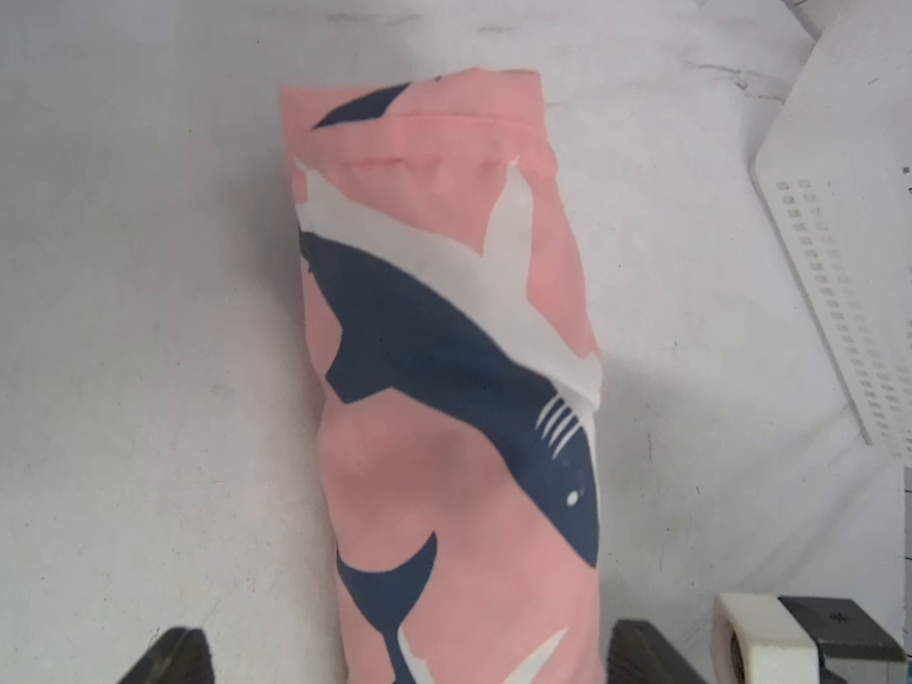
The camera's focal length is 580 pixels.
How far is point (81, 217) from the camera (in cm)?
16.8
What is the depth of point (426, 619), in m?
0.154
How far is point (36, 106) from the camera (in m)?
0.163
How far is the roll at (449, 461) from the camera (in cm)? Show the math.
Actual size ≈ 7.3 cm
Edge pixels: (321, 475), (592, 447)
Size in pixels = √((592 − 321)² + (475 − 447)²) = 272 px
Depth = focal length × actual size ÷ size in pixels = 580 × 7.3 ÷ 272 = 15.6 cm
